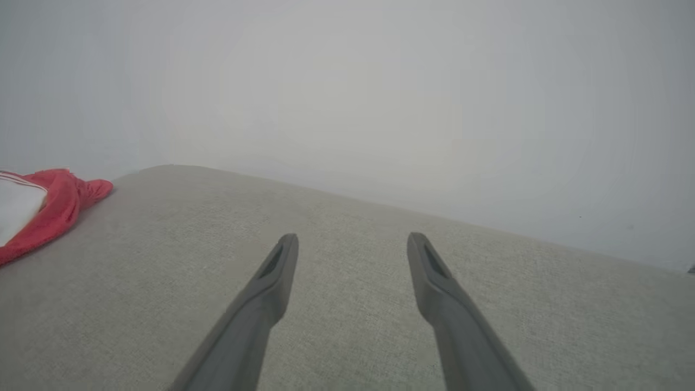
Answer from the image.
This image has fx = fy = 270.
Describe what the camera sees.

Two dark gripper fingers point over a plain grey-beige surface with a pale wall behind it and a piece of bunched-up fabric at the left edge.

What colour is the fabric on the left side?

Red and white

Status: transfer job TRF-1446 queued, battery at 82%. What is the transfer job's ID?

The transfer job's ID is TRF-1446.

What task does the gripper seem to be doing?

It may be about to handle the cloth at the left, but no clear task can be seen, as the gripper is open and empty.

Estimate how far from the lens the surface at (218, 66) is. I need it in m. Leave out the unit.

0.525

